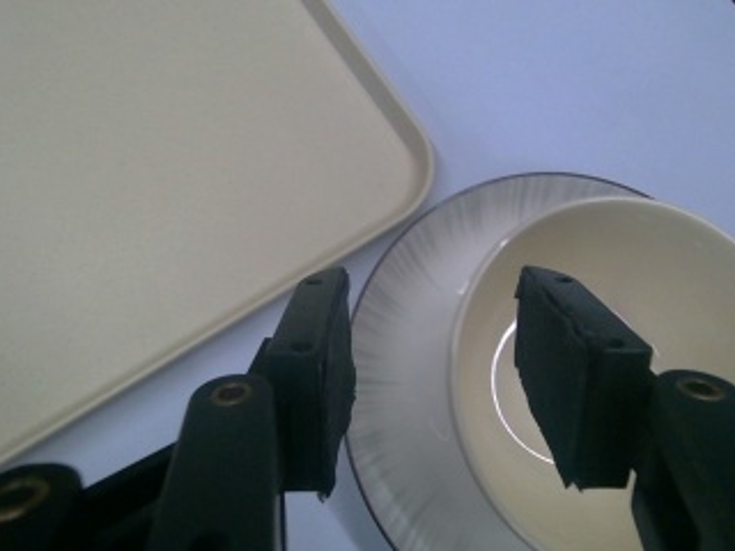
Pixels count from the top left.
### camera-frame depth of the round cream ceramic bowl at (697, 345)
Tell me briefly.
About 19.8 centimetres.

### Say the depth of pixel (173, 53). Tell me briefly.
About 25.4 centimetres from the camera.

